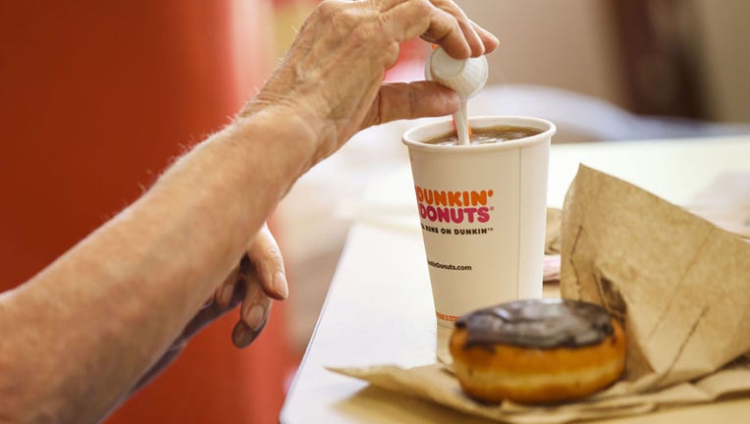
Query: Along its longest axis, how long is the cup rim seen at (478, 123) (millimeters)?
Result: It's about 93 mm long.
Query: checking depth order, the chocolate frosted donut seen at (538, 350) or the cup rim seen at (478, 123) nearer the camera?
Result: The chocolate frosted donut, it seems.
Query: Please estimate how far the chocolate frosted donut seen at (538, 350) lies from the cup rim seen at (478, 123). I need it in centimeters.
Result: Around 22.6 cm.
